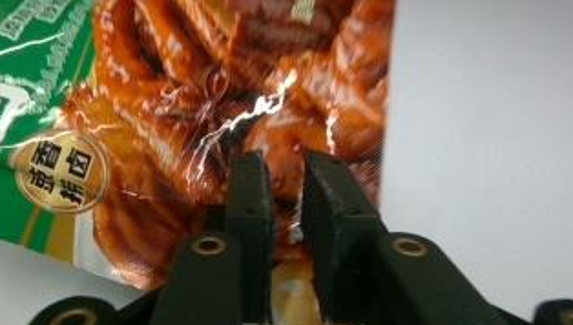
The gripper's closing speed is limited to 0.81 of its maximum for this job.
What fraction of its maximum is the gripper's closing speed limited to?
It is limited to 0.81 of its maximum.
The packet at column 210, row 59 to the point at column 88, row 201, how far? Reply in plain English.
I'd say 59 millimeters.
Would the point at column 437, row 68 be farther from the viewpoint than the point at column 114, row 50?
Yes.
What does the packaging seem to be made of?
It seems to be made of shiny, flexible plastic film.
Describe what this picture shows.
A black two-fingered gripper is positioned over a glossy food packet, printed with reddish-brown food and a green section, lying on a pale surface.
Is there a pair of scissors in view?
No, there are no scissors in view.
